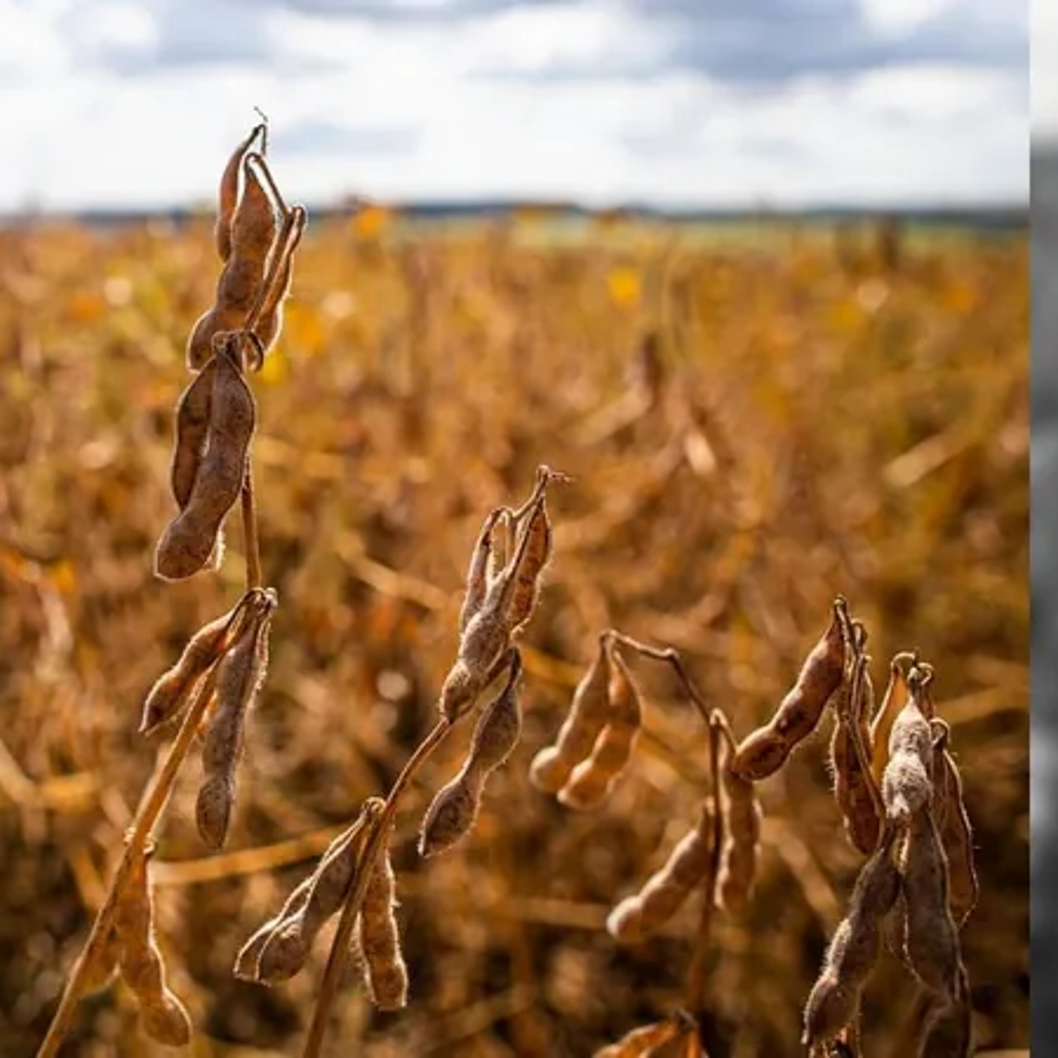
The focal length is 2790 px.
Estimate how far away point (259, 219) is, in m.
0.544
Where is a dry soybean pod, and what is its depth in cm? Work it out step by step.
Location: (231, 722)
Edge pixels: (203, 842), (264, 593)
Apparent size = sqrt((264 - 203)**2 + (842 - 593)**2) = 256 px
Actual size ~ 4.9 cm
Depth = focal length * actual size / apparent size = 2790 * 4.9 / 256 = 53.4 cm
